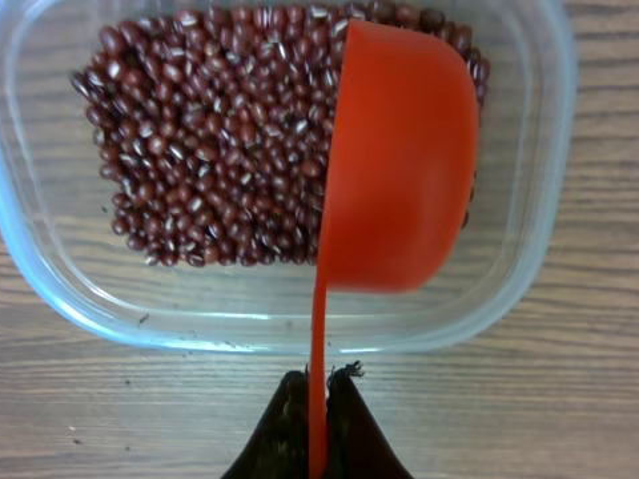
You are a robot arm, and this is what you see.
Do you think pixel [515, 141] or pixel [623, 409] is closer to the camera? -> Pixel [515, 141], I think.
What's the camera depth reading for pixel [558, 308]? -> Roughly 0.208m.
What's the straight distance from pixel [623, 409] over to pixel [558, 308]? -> Straight line: 0.080m.
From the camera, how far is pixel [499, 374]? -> It's roughly 0.227m from the lens.
